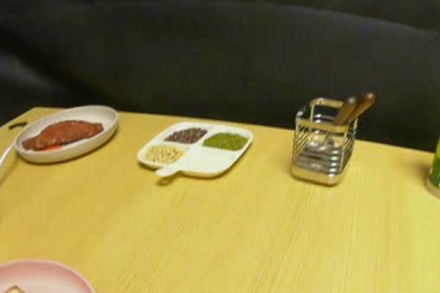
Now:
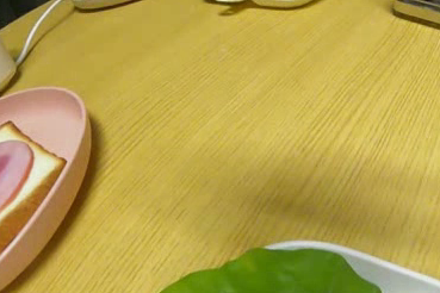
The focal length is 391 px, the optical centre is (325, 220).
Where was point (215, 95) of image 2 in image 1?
[174, 267]
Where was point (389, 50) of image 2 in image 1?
[292, 214]
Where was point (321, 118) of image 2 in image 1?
[254, 282]
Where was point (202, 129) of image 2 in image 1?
out of view
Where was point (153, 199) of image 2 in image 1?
out of view
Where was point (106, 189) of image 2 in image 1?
out of view
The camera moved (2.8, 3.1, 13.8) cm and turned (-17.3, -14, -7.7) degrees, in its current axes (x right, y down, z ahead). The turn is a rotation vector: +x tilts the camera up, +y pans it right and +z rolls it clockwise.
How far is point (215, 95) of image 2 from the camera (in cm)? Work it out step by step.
In image 1: (174, 267)
Lens distortion: too large to triangulate
Estimated depth ≈ 28.9 cm
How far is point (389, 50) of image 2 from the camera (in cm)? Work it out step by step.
In image 1: (292, 214)
Lens distortion: too large to triangulate
Estimated depth ≈ 32.8 cm
